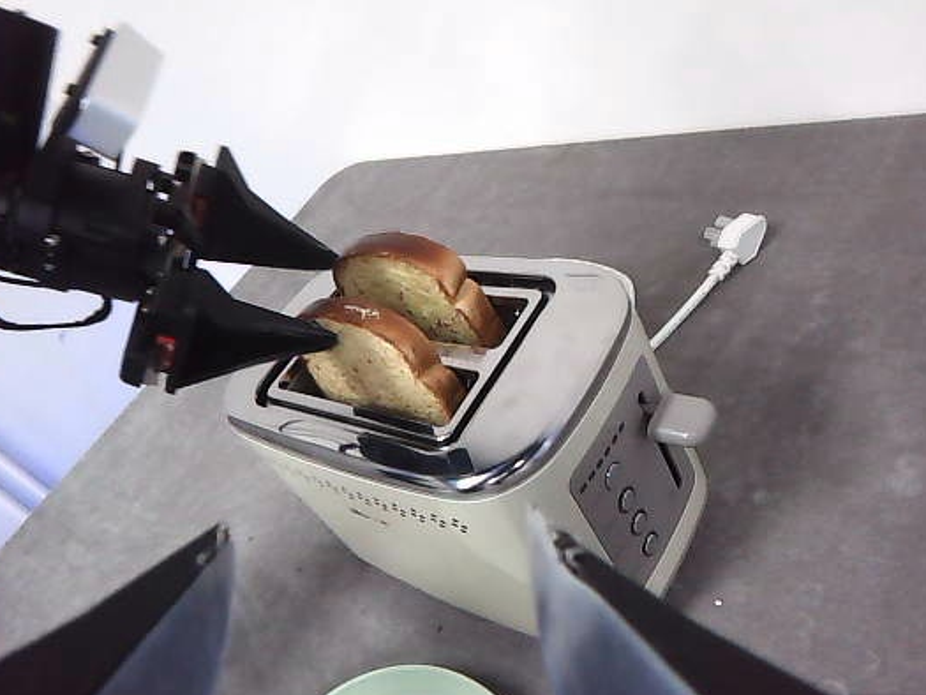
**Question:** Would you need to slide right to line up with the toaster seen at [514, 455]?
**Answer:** yes

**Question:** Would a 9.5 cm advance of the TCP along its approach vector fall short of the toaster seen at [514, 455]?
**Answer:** yes

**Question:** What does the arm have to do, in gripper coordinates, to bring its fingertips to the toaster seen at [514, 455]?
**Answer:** 5.8 cm right, then 8.3 cm down, then 20.4 cm forward

